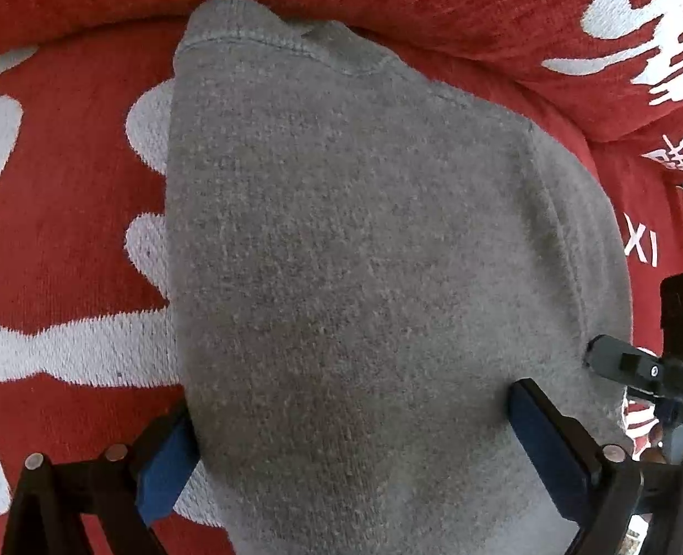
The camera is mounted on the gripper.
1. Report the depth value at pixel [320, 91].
10.2 cm
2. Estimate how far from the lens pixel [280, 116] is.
9.4 cm
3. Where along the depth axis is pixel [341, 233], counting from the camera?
9.4 cm
